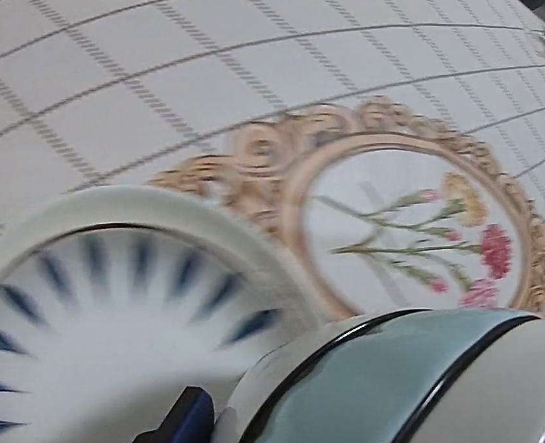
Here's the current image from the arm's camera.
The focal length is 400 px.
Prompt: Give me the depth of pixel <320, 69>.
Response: 274 millimeters.

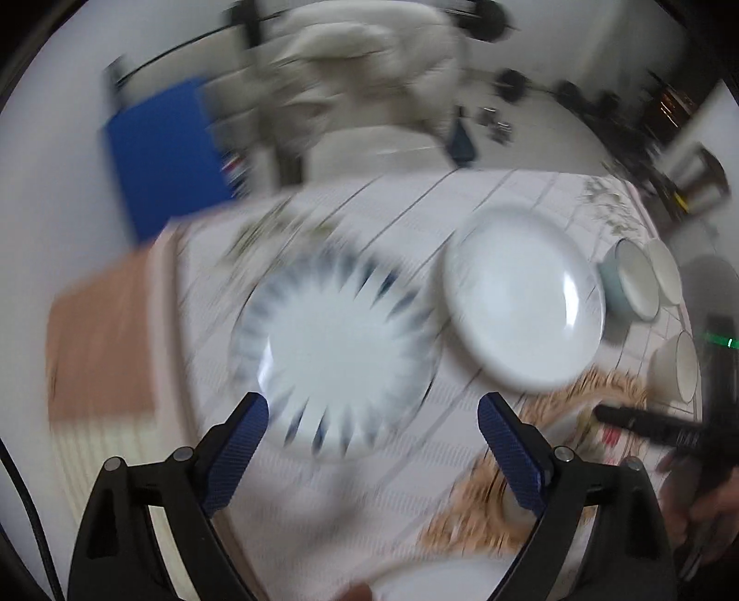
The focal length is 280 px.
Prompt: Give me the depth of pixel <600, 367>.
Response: 275 millimeters.

